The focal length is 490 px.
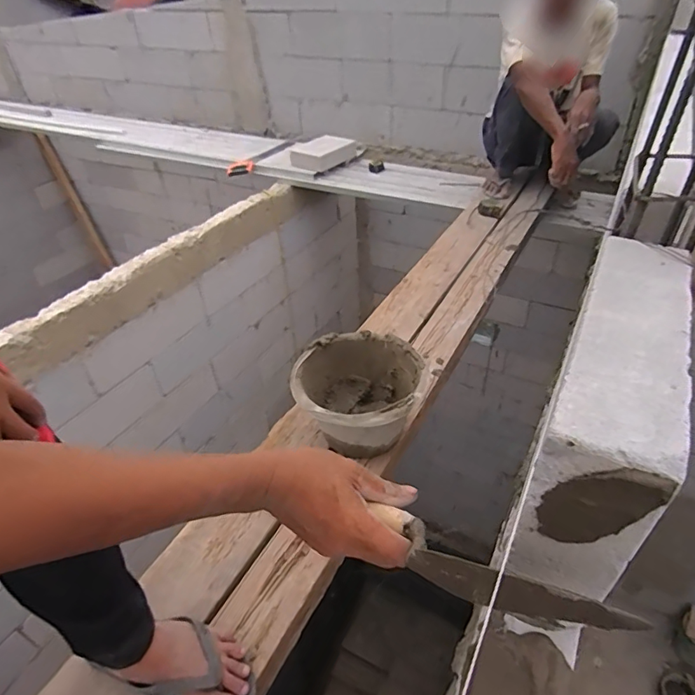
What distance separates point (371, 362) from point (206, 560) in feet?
1.65

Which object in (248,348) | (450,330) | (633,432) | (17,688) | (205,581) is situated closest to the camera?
(633,432)

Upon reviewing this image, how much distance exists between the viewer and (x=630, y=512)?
0.28 meters

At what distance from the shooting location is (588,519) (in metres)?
0.30

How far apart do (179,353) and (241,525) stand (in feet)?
4.73

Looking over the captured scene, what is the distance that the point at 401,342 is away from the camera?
1.01m

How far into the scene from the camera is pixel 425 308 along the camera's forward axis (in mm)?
1436

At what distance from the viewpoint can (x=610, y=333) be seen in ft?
1.17

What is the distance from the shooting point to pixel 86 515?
1.018 ft

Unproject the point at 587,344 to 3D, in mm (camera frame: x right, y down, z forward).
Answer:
(171, -1, 344)

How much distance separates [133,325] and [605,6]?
2.11 meters

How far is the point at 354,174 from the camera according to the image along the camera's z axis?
2601 millimetres

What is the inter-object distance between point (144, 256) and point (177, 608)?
149.0cm

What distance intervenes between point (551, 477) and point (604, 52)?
2.12 m

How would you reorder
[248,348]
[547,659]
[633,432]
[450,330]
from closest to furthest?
[633,432]
[547,659]
[450,330]
[248,348]

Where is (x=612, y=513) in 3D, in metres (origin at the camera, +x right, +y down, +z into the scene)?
(0.161, 0.101, 0.284)

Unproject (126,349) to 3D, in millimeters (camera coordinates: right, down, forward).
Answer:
(-860, 14, 1928)

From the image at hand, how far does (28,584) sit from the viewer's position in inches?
22.40

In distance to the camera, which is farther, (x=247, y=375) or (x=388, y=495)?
(x=247, y=375)

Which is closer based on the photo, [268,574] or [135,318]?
[268,574]

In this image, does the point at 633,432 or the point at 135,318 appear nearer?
the point at 633,432

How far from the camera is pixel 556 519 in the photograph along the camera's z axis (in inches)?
12.29

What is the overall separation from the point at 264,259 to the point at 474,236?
1.13 m
